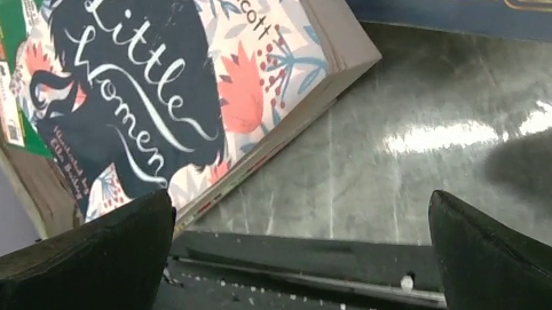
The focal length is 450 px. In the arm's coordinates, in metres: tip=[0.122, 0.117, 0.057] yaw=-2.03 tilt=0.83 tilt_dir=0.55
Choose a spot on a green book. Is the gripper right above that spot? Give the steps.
Green book: at (2, 8)
Spot straight below the gripper: (389, 149)
Gap right in the picture ≈ -0.294 m
Gap up in the picture ≈ 0.030 m
Picture right, in the arm's axes = (cos(yaw), sin(yaw)) = (cos(-2.03), sin(-2.03)) = (-0.443, -0.896)
Picture up, in the arm's axes = (-sin(yaw), cos(yaw)) = (0.896, -0.443)
Move = gap right × picture right + gap up × picture up = -0.294 × (-0.443, -0.896) + 0.030 × (0.896, -0.443) = (0.157, 0.250) m
Target = tip + move = (0.122, 0.117) + (0.157, 0.250) = (0.279, 0.367) m
Length of the move = √(0.157² + 0.250²) = 0.295 m
Lined up (within 0.02 m)? 0.295 ≥ 0.02, so no
